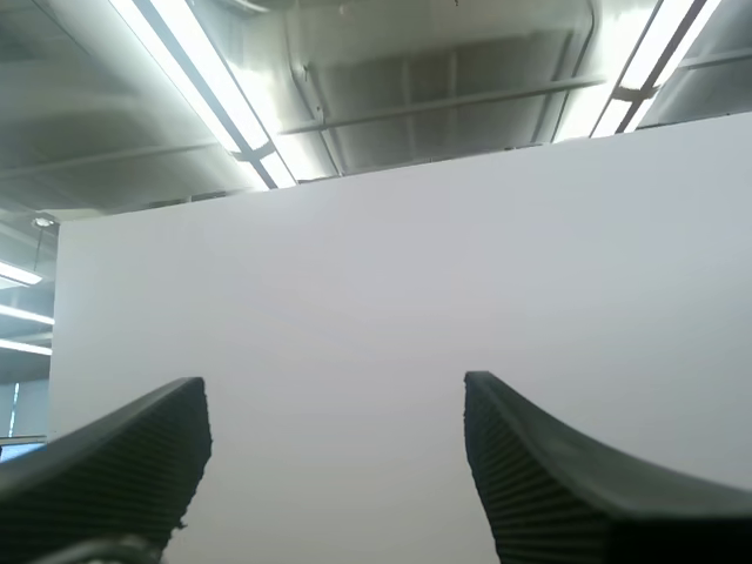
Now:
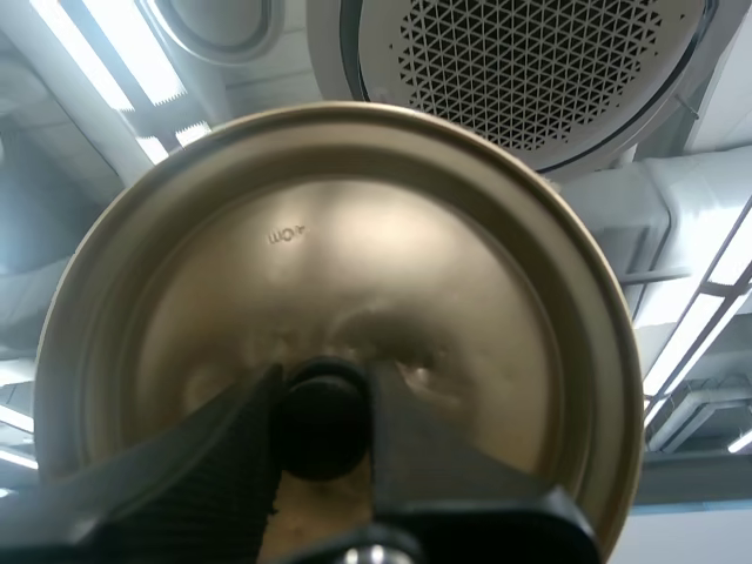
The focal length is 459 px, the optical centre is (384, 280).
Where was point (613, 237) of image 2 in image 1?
[542, 42]
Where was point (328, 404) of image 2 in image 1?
out of view
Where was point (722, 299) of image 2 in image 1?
[629, 103]
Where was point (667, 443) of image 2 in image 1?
hidden
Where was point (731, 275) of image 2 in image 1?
[639, 79]
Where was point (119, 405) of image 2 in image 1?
out of view
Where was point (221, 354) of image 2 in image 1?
out of view
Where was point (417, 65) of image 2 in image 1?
out of view
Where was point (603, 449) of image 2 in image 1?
out of view
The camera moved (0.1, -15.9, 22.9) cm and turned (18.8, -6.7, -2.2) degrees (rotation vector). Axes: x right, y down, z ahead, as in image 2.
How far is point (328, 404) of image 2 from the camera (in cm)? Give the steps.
In image 1: out of view, so can't triangulate
Depth by eye ~ 11.9 cm
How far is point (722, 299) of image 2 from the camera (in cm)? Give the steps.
In image 1: (629, 103)
Lens distortion: small
Corrected for the turn = (629, 103) rotated by (-18.8, 6.7, 2.2) degrees = (687, 266)
Shift in x = 687 - 722 = -35 px
Pixels from centre = 687 - 384 = 303 px
Depth = (focal length * move right - pixels from centre * move ahead) / shift = (459 * 0.1 - 303 * 22.9) / (-35) = (45.9 - 6938.7) / (-35) = -6892.8 / (-35) = 196.9 cm
